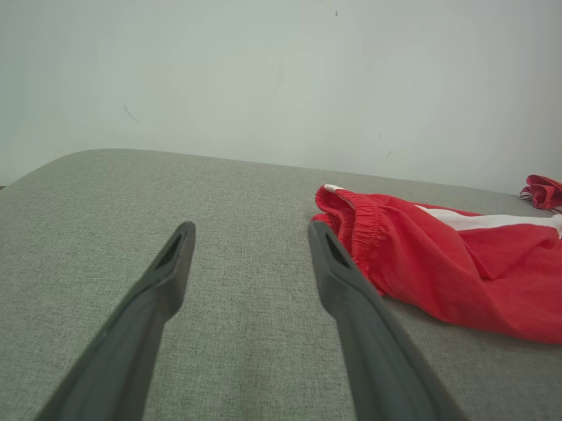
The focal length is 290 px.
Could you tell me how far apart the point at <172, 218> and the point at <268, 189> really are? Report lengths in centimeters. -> 12.8 cm.
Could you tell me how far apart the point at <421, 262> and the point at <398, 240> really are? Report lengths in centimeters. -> 2.3 cm.
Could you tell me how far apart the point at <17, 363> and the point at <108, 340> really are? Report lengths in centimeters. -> 15.6 cm.
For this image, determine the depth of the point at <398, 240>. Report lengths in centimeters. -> 20.5 cm.
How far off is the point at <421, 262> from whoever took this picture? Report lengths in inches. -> 8.1 in.
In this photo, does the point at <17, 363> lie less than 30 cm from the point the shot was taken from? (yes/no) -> Yes.
